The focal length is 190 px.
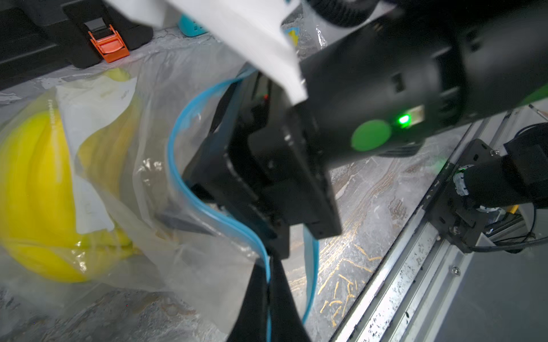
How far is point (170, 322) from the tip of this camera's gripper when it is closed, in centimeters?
18.6

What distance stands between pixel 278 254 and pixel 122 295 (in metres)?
0.210

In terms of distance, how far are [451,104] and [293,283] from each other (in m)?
0.227

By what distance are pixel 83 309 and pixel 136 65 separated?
1.009 ft

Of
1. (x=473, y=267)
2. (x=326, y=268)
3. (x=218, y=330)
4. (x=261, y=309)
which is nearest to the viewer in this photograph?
(x=261, y=309)

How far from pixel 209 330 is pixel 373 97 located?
0.839 feet

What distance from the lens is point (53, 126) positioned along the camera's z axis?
15.9 centimetres

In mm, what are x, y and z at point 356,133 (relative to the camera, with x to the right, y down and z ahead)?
(41, -12, 90)

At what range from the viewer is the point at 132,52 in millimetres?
313

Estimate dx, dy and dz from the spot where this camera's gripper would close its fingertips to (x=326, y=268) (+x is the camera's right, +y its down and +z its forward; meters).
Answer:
(0.072, 0.077, 0.149)

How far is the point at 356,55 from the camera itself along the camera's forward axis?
0.284 ft

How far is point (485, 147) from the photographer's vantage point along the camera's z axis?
34.5 centimetres

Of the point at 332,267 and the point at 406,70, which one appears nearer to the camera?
the point at 406,70

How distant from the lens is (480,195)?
0.922ft

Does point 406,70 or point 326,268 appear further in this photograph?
point 326,268

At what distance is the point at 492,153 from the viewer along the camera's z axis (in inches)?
13.35

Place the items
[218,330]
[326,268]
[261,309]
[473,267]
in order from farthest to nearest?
[473,267], [326,268], [218,330], [261,309]

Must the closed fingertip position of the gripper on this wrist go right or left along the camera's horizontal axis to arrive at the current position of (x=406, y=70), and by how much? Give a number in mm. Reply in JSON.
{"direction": "right", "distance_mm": 56}

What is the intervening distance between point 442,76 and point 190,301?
27.2 centimetres

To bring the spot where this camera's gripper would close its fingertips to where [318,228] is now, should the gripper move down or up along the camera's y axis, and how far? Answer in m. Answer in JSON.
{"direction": "up", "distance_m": 0.019}

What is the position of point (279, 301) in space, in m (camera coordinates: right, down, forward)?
(0.003, 0.046, 0.067)

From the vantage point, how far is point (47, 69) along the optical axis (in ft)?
0.895

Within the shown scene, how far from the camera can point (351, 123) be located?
8.8 centimetres

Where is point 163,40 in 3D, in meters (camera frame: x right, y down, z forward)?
(-0.184, -0.196, 0.331)

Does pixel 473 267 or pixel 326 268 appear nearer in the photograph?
pixel 326 268

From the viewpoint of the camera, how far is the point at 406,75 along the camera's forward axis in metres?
0.079
